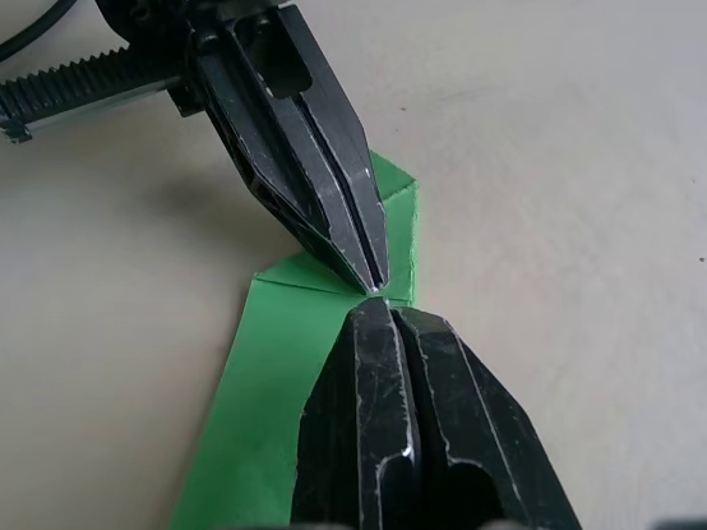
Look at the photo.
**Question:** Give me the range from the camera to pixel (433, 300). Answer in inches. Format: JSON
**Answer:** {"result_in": 5.3}

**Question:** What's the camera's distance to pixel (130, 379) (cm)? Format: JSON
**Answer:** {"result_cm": 12.5}

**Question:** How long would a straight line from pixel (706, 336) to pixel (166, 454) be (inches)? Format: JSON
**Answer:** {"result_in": 5.2}

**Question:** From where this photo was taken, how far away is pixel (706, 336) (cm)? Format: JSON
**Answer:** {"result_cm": 12.4}

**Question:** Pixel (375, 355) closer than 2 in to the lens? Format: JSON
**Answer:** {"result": false}

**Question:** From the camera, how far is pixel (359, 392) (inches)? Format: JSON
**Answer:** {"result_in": 2.6}

